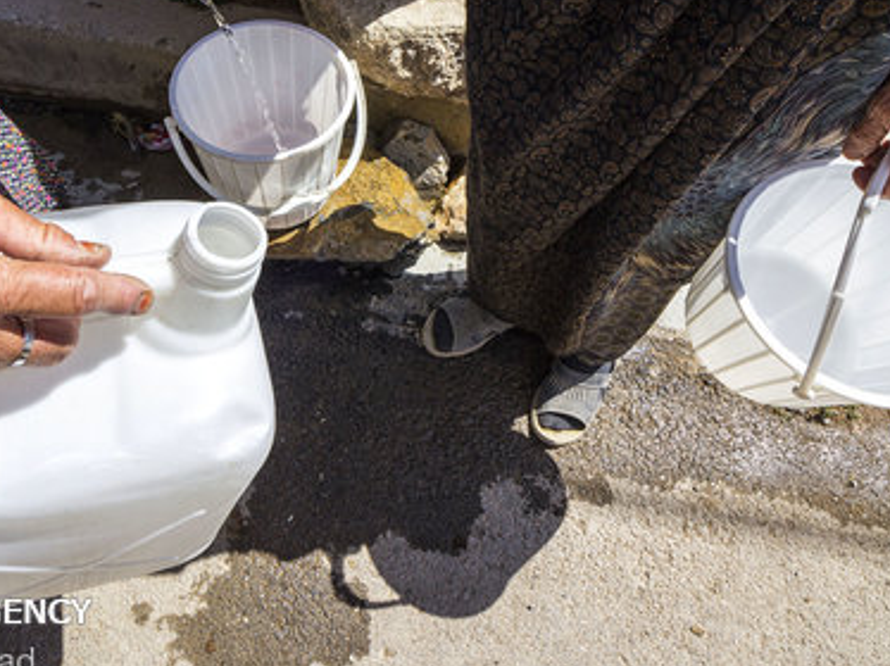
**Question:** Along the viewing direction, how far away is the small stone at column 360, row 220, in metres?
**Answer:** 1.099

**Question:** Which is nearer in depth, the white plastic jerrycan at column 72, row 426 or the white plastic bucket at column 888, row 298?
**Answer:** white plastic jerrycan

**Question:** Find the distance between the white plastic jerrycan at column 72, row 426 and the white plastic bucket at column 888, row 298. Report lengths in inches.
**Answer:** 28.3

